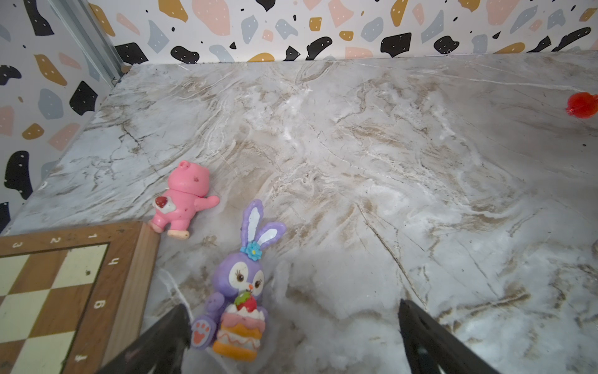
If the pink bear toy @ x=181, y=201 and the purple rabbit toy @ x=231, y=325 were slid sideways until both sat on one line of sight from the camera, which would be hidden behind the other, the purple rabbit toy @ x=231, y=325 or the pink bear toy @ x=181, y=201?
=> the pink bear toy
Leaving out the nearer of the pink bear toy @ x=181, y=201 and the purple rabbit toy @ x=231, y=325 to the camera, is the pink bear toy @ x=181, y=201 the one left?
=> yes
